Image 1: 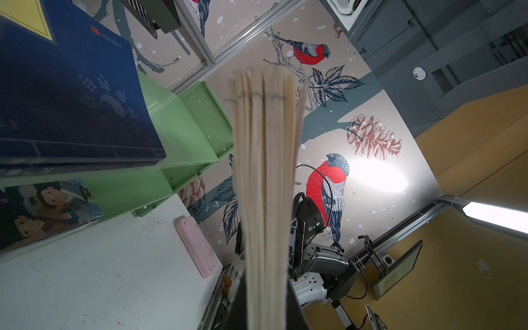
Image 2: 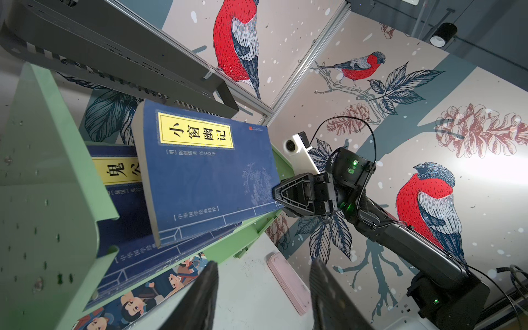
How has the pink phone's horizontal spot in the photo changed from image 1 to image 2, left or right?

right

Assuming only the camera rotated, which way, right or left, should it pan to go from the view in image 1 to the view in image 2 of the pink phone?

left

